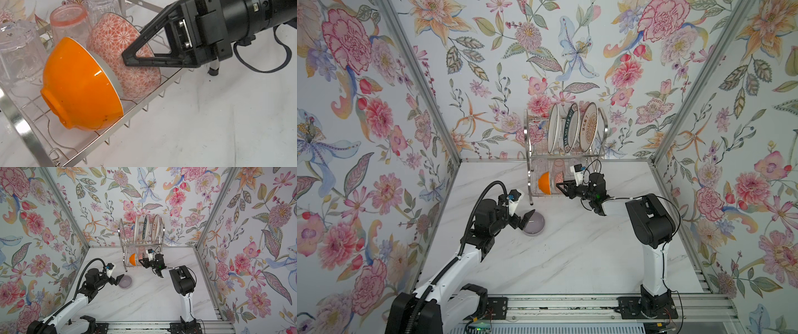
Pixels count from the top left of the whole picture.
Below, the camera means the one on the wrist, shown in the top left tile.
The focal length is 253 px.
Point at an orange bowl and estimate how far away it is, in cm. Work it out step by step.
Location: (81, 86)
Endpoints: (50, 54), (105, 127)
Size in pixels = √((105 − 50)² + (127 − 54)²) = 91 px
Real size ≈ 9.8 cm
Distance from the camera = focal length × real size ÷ size in pixels = 253 × 9.8 ÷ 91 = 27.2 cm
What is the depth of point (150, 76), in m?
0.30
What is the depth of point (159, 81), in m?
0.31
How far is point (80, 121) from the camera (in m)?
0.28
